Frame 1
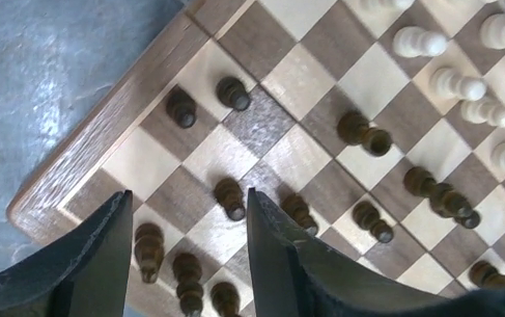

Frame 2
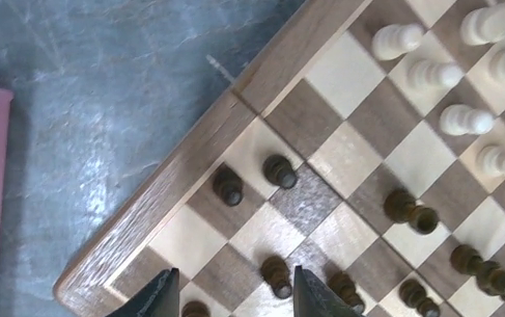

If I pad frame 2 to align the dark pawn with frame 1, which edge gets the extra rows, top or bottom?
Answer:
bottom
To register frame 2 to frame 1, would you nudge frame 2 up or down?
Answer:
up
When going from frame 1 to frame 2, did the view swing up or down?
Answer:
up
